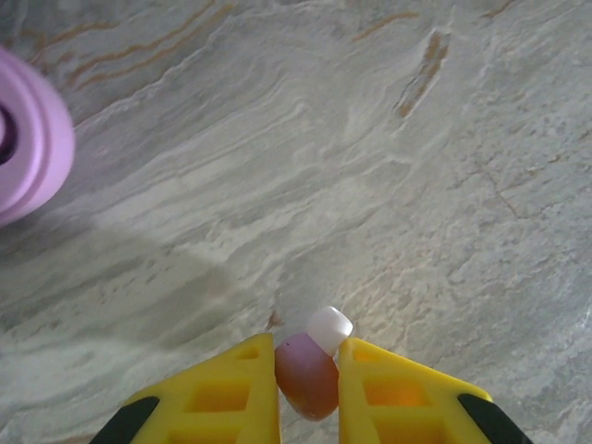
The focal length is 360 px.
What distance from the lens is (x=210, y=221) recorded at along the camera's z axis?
0.096m

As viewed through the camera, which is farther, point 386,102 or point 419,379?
point 386,102

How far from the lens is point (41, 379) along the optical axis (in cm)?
9.7

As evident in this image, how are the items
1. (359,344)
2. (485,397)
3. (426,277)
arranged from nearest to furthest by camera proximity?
(485,397) < (359,344) < (426,277)

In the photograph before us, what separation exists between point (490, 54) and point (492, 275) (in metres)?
0.062

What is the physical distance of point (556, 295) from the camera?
0.110 m

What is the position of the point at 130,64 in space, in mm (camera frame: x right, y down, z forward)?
(-42, -39, 88)

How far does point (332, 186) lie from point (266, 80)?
0.105 feet

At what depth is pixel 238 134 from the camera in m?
0.093

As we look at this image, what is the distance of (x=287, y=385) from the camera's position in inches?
3.29

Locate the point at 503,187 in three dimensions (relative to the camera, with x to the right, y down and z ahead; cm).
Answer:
(5.8, -1.0, 10.3)

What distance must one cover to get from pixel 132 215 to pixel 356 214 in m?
0.059

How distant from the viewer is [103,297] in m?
0.096

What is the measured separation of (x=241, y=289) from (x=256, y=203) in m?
0.024

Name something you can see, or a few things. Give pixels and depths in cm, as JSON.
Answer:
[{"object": "open pink charging case", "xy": [32, 139], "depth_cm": 7.2}, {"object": "pink earbud", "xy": [310, 379], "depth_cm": 8.2}]

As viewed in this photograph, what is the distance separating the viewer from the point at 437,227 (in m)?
0.102

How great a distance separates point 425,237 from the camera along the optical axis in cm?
10.2

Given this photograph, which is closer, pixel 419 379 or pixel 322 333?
pixel 419 379
